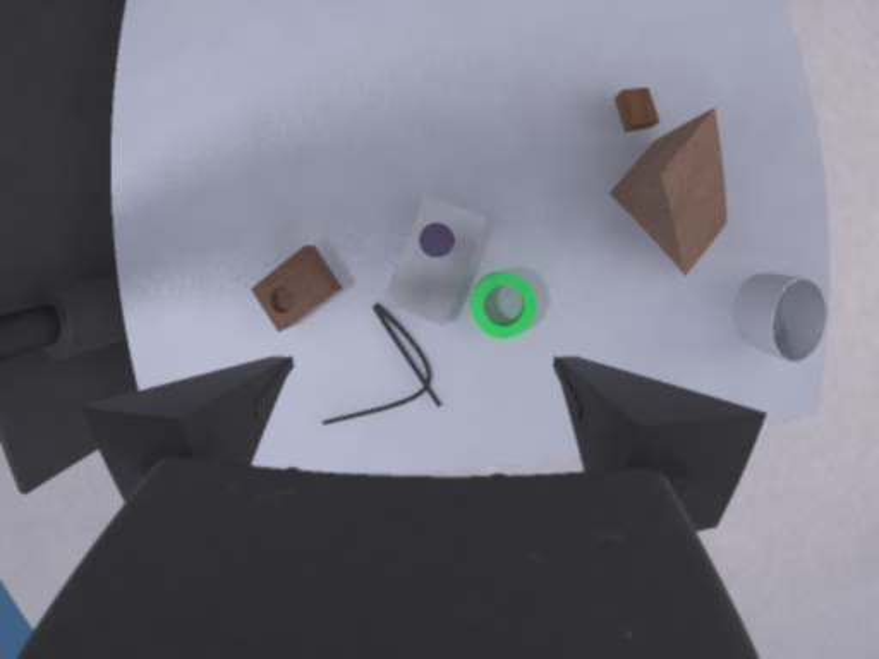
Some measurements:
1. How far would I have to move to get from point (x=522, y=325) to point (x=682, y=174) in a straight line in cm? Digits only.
16.3
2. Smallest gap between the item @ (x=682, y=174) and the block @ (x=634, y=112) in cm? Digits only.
1.1
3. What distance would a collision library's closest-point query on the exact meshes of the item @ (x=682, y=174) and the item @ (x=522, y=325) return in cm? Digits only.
10.2
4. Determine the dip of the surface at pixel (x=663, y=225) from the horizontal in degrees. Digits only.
90
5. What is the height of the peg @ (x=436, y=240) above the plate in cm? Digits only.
1.8
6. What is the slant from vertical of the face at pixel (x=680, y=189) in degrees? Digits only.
45
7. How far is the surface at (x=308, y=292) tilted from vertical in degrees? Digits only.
90
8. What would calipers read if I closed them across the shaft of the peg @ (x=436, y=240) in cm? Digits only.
2.5
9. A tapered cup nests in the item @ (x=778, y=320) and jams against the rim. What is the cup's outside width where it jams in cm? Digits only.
6.9
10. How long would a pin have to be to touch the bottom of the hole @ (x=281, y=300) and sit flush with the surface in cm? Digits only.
0.8
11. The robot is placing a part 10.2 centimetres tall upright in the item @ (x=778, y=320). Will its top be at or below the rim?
no
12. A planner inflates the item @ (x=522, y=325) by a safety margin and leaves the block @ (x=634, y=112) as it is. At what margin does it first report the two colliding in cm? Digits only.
15.4
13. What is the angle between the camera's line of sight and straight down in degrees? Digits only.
11
